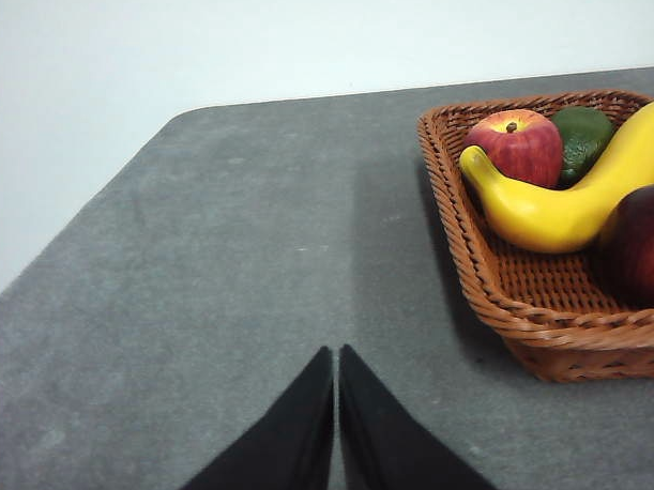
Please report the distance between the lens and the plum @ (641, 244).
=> 0.251 m
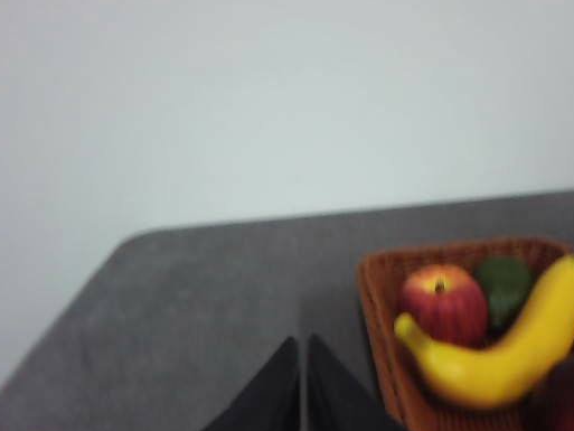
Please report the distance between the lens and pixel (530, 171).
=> 0.746 m
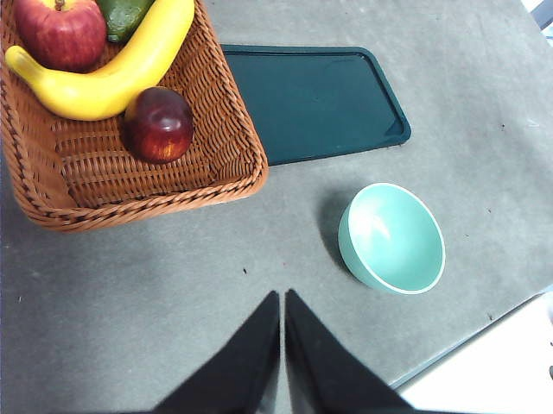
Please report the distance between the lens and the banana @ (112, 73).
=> 0.344 m
